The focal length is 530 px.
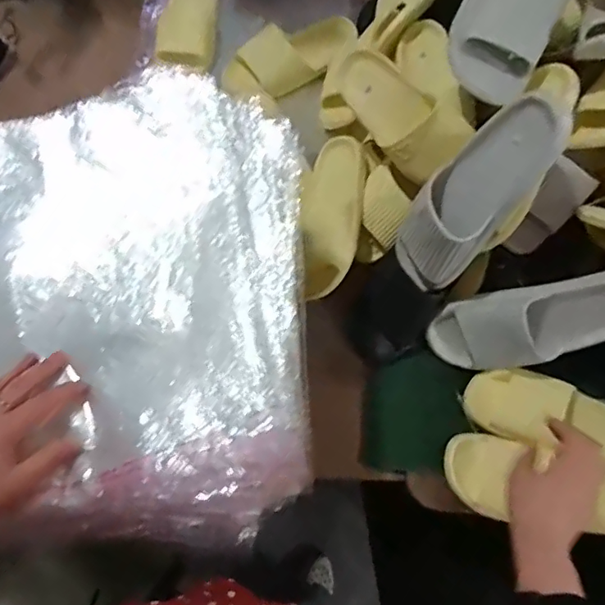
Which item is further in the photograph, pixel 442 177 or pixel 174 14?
pixel 174 14

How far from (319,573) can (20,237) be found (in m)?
1.181

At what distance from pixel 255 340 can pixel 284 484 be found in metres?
0.138

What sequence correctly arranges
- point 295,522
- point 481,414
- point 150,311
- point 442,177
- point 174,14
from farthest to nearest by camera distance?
point 295,522 > point 174,14 > point 481,414 > point 442,177 > point 150,311

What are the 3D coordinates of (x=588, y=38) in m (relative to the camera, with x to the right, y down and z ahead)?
(0.349, -0.321, 0.690)

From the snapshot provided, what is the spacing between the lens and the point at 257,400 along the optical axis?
443mm

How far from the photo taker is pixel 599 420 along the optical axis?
30.62 inches

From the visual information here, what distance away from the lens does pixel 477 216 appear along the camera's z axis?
0.698 metres

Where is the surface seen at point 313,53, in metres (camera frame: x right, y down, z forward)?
(0.018, -0.446, 0.993)

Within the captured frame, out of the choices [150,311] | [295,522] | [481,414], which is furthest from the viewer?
[295,522]

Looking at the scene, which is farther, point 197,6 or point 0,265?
point 197,6

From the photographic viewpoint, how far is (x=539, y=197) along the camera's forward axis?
2.379 ft

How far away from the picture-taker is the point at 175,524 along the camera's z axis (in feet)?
1.570

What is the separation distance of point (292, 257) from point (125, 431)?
24.2 centimetres

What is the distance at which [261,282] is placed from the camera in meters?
0.515

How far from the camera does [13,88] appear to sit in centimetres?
102.8

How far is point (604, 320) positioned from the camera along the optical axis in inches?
28.28

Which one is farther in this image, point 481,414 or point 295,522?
point 295,522

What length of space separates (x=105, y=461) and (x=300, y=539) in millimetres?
1052

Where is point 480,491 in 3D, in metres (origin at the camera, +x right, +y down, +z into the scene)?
(0.241, 0.257, 0.713)

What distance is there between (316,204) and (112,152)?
365 mm

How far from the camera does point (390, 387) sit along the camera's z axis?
82.1 centimetres

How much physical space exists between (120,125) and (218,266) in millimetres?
195
